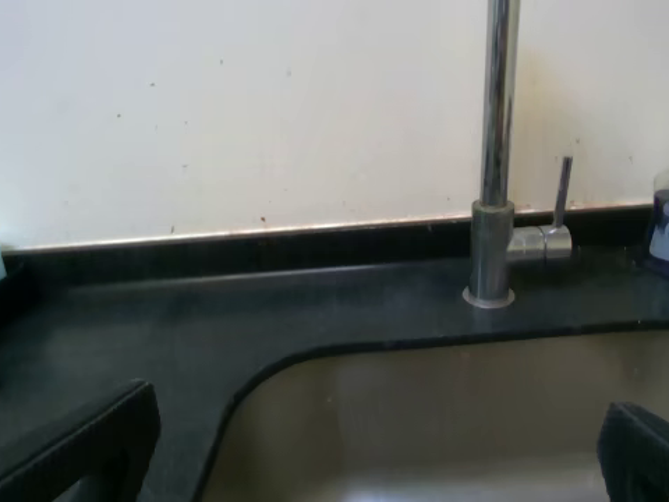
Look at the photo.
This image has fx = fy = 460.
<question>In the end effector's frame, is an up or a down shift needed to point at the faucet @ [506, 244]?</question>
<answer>Down</answer>
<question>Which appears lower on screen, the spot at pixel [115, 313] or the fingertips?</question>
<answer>The fingertips</answer>
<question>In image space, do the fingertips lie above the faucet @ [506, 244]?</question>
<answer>No</answer>
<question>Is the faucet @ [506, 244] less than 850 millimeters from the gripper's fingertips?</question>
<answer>Yes</answer>
